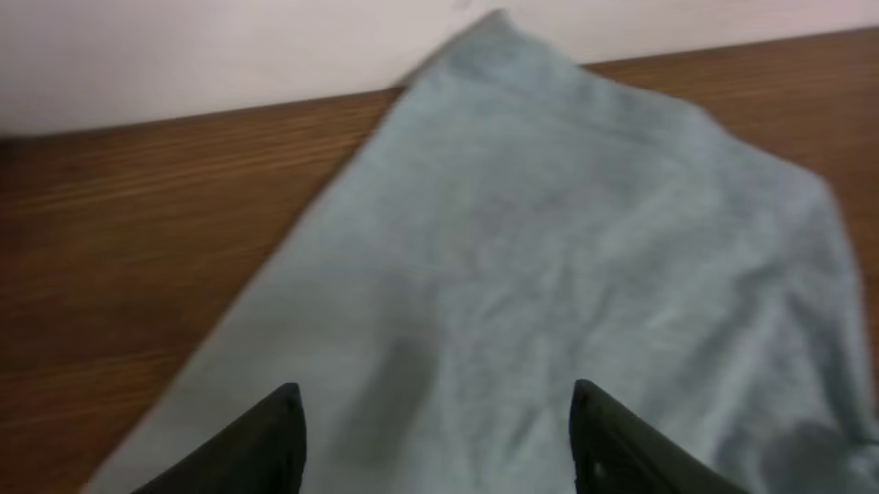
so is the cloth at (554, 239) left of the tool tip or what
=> No.
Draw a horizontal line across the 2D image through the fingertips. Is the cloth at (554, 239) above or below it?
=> Above.
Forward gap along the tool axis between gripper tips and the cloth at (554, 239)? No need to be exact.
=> 3in.
